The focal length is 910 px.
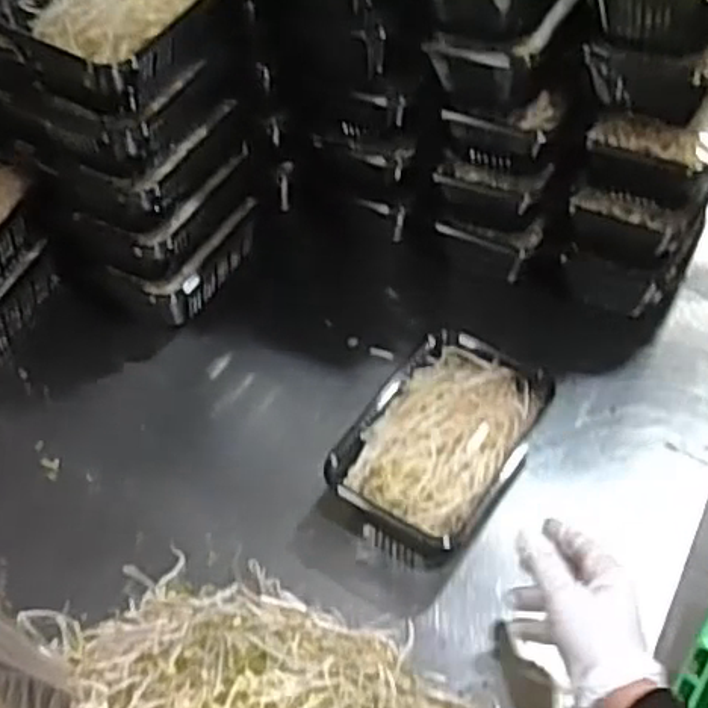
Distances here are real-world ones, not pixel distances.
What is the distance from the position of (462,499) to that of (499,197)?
11.82 inches

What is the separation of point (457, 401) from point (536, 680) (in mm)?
217

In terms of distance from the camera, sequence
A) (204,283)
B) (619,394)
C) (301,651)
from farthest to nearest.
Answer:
(204,283)
(619,394)
(301,651)

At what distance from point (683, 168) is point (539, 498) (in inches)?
11.60

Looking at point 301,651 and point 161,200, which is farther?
point 161,200

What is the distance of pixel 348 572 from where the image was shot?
2.321 ft

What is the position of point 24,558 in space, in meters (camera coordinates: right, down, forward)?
(-0.265, 0.166, 0.739)

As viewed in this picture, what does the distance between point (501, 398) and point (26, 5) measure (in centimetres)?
47.0

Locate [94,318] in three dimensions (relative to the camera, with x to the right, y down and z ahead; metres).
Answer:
(-0.254, -0.034, 0.897)

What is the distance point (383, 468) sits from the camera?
0.697m

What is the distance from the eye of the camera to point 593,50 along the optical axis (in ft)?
2.325

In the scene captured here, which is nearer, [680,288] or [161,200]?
[161,200]

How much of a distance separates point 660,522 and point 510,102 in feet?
1.207

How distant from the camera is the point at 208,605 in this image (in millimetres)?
667

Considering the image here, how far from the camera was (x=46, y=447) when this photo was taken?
31.84 inches

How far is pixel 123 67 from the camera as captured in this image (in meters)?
0.653

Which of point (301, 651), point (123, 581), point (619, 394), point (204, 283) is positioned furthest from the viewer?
point (204, 283)

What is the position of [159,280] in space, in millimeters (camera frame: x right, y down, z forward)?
(-176, -66, 832)

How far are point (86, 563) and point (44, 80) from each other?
1.243ft

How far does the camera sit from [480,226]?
2.830 ft

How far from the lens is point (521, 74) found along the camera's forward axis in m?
0.724

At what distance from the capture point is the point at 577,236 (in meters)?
0.845

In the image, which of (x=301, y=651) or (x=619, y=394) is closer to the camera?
(x=301, y=651)
